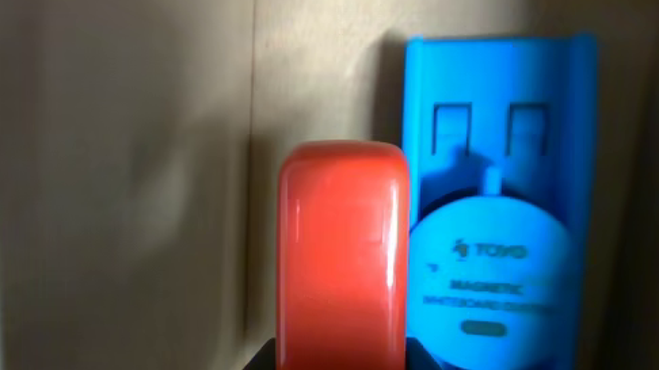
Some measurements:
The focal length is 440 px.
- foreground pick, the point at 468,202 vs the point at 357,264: point at 357,264
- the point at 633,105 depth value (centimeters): 13.3
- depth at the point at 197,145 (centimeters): 13.0
